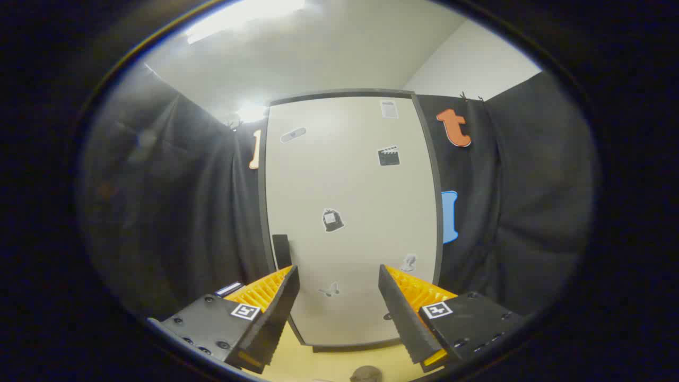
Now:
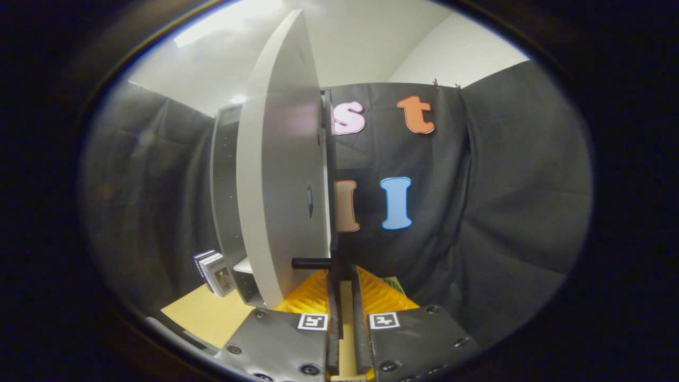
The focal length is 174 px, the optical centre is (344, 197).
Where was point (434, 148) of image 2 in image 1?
[473, 160]
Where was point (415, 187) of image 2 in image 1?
[460, 200]
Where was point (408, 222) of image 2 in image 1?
[455, 234]
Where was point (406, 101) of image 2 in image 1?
[444, 114]
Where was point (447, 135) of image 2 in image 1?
[481, 147]
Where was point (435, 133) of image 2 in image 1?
[472, 146]
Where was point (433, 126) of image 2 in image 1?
[469, 139]
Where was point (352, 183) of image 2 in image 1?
hidden
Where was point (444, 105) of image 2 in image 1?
[475, 118]
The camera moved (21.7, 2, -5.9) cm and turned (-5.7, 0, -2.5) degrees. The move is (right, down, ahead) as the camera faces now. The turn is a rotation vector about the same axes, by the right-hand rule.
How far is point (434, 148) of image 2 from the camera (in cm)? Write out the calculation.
In image 1: (473, 160)
Lens distortion: too large to triangulate
Depth ≈ 68.7 cm
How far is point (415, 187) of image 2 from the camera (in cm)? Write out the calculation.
In image 1: (460, 200)
Lens distortion: too large to triangulate
Depth ≈ 74.0 cm
